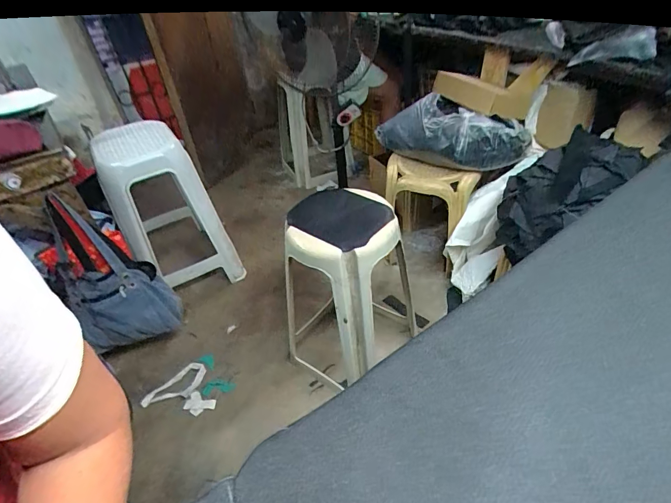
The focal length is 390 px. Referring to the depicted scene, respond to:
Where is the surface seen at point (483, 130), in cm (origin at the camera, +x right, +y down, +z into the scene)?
(44.6, -36.5, 116.8)

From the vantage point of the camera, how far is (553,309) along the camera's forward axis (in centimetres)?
46.1

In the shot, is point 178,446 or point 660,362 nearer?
point 660,362

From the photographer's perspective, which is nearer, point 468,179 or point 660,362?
point 660,362

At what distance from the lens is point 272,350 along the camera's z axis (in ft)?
4.530

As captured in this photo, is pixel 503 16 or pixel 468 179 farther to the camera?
pixel 503 16

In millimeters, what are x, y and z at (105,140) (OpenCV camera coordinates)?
(-804, -389, 1379)

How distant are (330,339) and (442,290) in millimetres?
480

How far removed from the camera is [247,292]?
5.380 ft

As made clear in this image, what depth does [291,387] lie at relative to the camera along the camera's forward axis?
1.299 m

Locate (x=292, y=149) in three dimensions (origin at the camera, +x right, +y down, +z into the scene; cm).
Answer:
(-26.4, -63.3, 242.2)

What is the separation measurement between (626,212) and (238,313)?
1.333 metres

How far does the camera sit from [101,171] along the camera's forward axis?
1.297 m

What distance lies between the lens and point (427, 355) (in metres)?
0.445

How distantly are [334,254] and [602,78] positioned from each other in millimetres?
973

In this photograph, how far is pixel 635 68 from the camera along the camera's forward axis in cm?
103.5

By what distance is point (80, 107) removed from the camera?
2295 millimetres

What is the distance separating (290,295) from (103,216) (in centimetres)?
76.7

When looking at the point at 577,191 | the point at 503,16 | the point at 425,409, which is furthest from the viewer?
the point at 503,16

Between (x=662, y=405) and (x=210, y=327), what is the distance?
55.57 inches

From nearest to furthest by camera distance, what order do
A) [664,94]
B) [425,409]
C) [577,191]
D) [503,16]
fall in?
[425,409] < [577,191] < [664,94] < [503,16]

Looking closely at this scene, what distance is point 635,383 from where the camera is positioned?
1.289 feet

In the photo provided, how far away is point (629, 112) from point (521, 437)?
4.249ft
